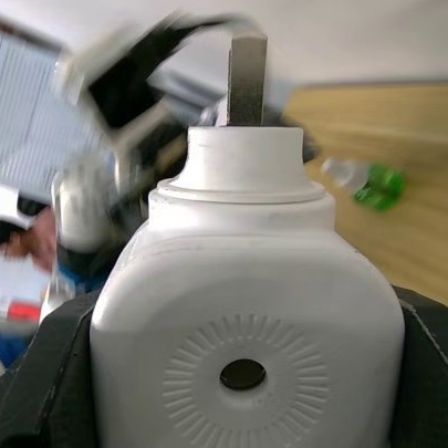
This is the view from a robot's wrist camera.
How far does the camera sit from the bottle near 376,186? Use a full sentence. The bottle near 376,186 appears at a camera distance of 38.4 centimetres.
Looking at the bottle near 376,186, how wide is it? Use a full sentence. In reality, the bottle near 376,186 is 3.3 centimetres wide.
